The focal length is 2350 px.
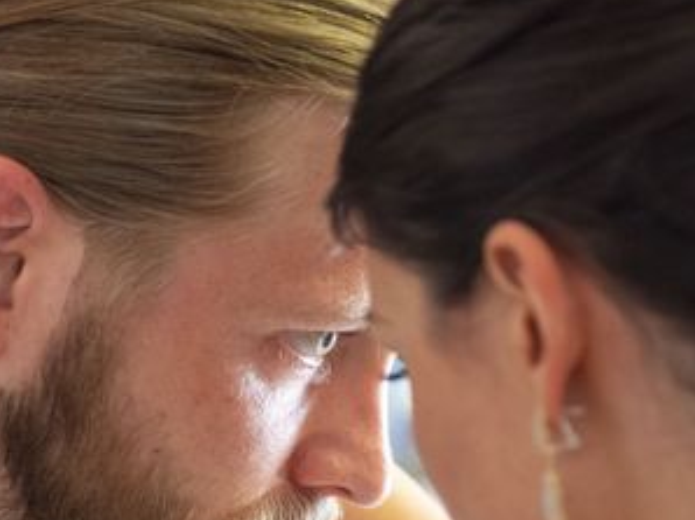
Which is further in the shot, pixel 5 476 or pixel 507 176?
pixel 5 476

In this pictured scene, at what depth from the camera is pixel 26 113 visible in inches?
55.3

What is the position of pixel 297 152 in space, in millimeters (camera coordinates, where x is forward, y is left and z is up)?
(1440, 31, 66)

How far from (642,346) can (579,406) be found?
39mm

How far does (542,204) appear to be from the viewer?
0.99m

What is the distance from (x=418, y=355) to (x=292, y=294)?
1.25ft

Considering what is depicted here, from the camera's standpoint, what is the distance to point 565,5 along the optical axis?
990 millimetres

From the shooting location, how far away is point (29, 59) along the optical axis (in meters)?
1.40

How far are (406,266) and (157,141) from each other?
15.4 inches

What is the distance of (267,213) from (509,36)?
45 centimetres

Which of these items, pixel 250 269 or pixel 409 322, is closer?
pixel 409 322

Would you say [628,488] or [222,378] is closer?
[628,488]

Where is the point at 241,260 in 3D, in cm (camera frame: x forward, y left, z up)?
(144, 6, 0)

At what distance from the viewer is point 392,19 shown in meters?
1.07

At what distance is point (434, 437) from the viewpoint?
1072 millimetres

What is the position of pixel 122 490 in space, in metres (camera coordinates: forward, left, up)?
(1.47, 0.14, -0.14)

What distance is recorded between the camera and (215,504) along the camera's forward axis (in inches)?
58.1

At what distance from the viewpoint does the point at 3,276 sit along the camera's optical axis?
1.42m

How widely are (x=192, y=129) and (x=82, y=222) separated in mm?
88

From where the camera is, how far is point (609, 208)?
98 centimetres

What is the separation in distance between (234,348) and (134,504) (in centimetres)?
12
